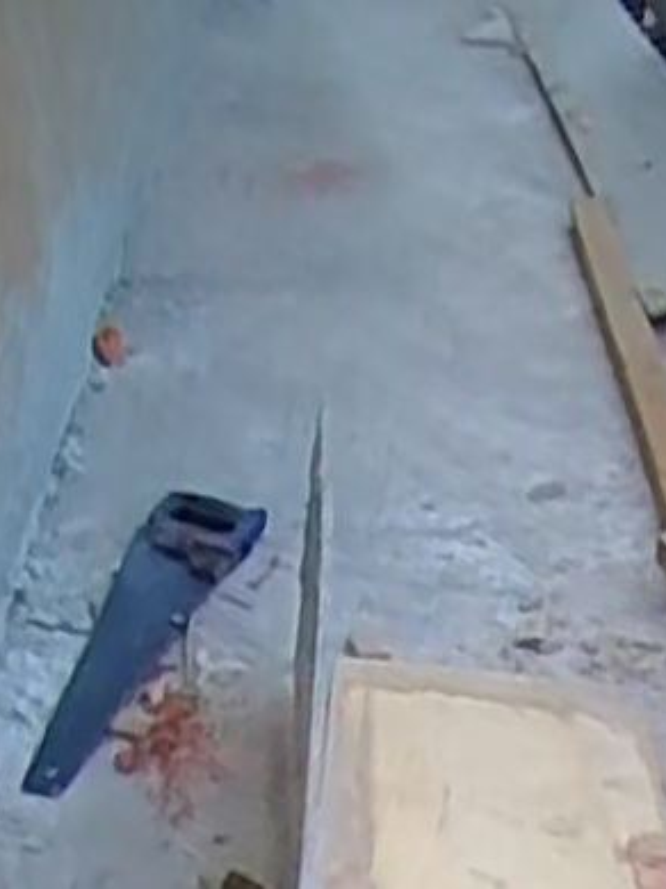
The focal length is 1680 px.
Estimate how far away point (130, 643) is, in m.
1.526
